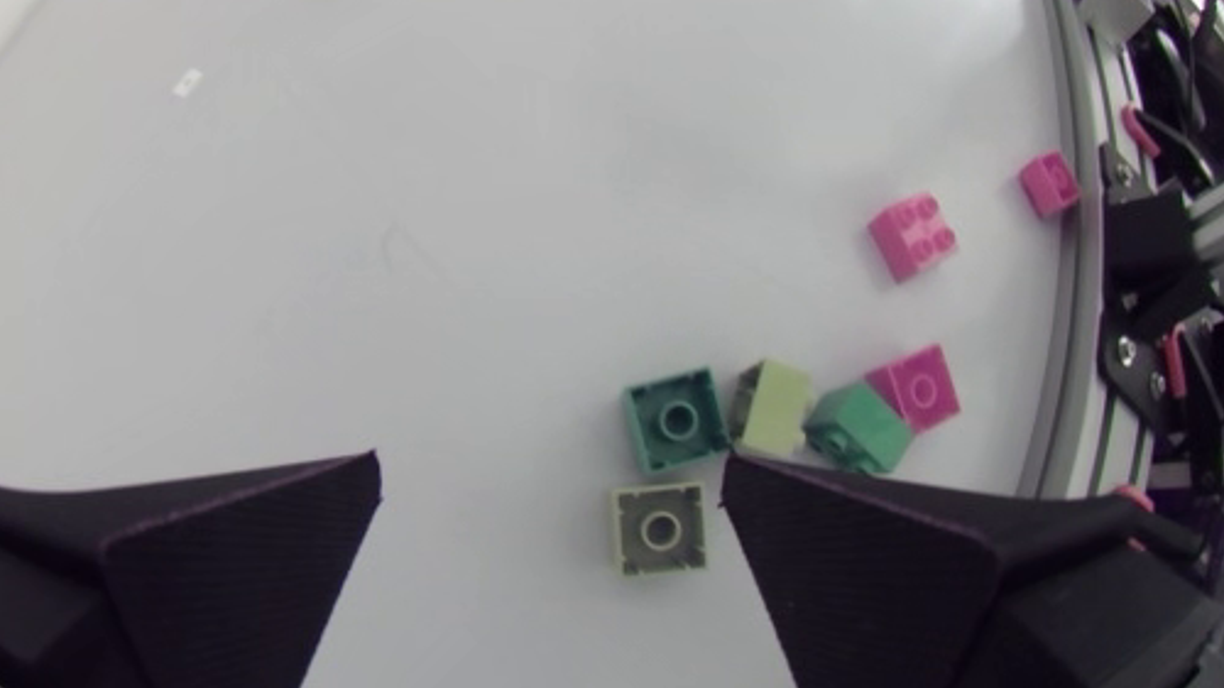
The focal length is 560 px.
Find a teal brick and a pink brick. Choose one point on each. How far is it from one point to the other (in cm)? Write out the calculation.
Teal brick: pixel (674, 405), depth: about 18.5 cm
Pink brick: pixel (911, 233), depth: about 20.3 cm
Difference across the image: about 13.3 cm
Depth difference = 20.3 - 18.5 = 1.8 cm
Straight-line distance = sqrt(difference across the image^2 + depth difference^2) = sqrt(13.3^2 + 1.8^2) = 13.4 cm
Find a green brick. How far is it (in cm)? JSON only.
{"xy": [858, 434], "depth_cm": 17.2}
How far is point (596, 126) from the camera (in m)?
0.238
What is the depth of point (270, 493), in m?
0.066
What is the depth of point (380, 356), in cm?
21.5
